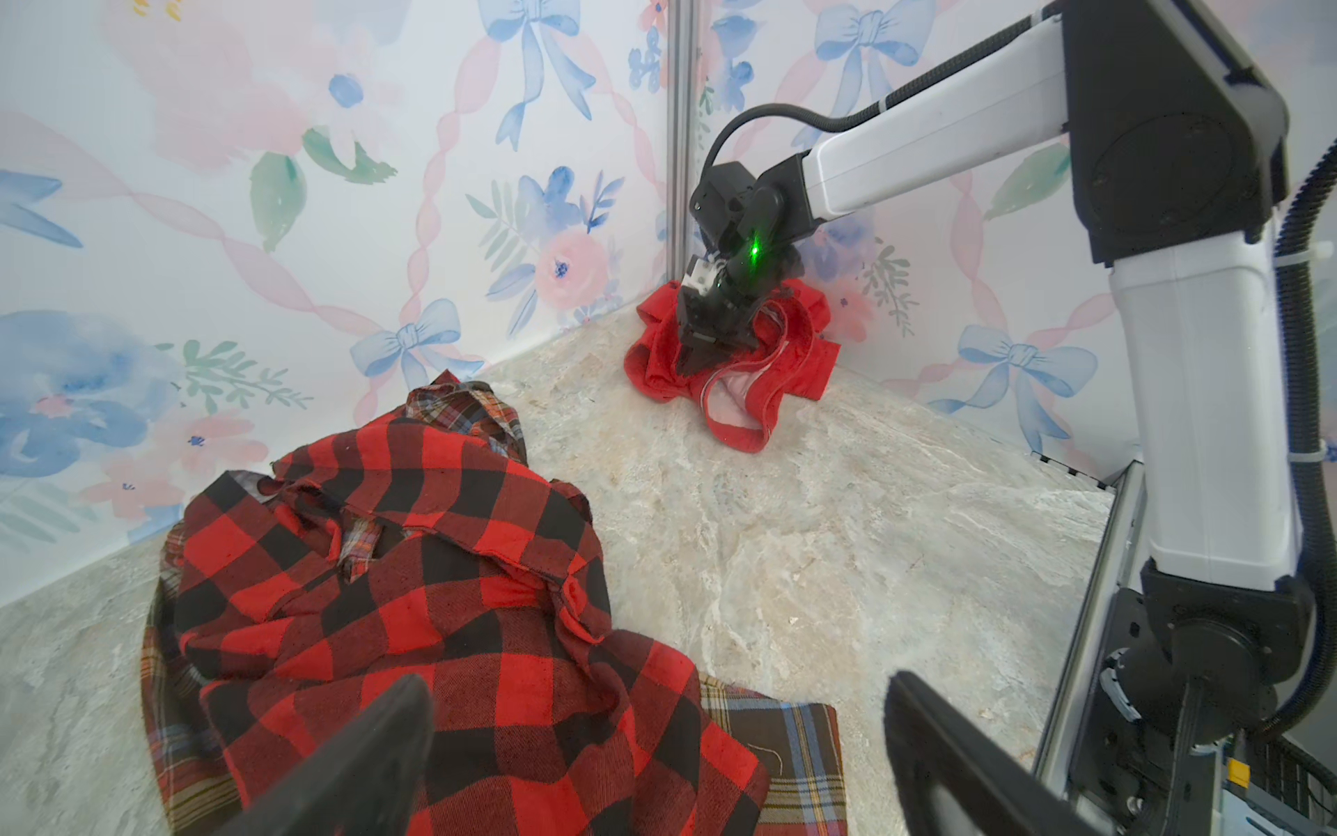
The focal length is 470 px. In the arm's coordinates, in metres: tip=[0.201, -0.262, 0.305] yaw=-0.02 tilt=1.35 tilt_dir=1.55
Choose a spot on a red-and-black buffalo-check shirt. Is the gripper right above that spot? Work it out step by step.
Red-and-black buffalo-check shirt: at (578, 741)
Going straight down, the gripper lands: below the image
Offset right in the image ~ -0.048 m
Offset up in the image ~ 0.069 m
Image right, in the arm's axes = (cos(yaw), sin(yaw)) = (cos(-0.02), sin(-0.02)) = (1.000, -0.020)
Image up, in the arm's axes = (-sin(yaw), cos(yaw)) = (0.020, 1.000)
Move = offset right * image right + offset up * image up = -0.048 * (1.000, -0.020) + 0.069 * (0.020, 1.000) = (-0.047, 0.070) m
Target = tip + move = (0.201, -0.262) + (-0.047, 0.070) = (0.154, -0.192) m
Distance to move = sqrt((-0.047)**2 + 0.070**2) = 0.084 m
Lined up (within 0.02 m)? 0.084 >= 0.02, so no
